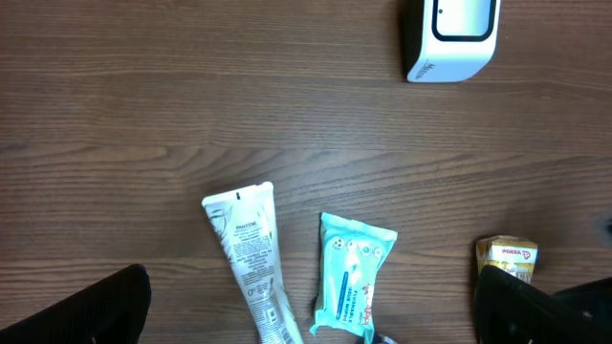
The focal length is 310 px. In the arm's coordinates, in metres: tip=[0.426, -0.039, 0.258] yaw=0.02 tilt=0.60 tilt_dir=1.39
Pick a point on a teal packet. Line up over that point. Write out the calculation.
Teal packet: pixel (358, 243)
Going straight down, the gripper lands at: (274, 233)
Gap right in the picture ≈ 0.092 m
Gap up in the picture ≈ -0.011 m
Picture right, in the arm's axes = (cos(yaw), sin(yaw)) = (cos(0.02), sin(0.02)) = (1.000, 0.020)
Picture up, in the arm's axes = (-sin(yaw), cos(yaw)) = (-0.020, 1.000)
Move = gap right × picture right + gap up × picture up = 0.092 × (1.000, 0.020) + (-0.011) × (-0.020, 1.000) = (0.092, -0.009) m
Goal = tip + move = (0.426, -0.039) + (0.092, -0.009) = (0.518, -0.048) m
Distance to move = √(0.092² + (-0.009)²) = 0.092 m
Lined up before the move (within 0.02 m)? 0.092 ≥ 0.02, so no
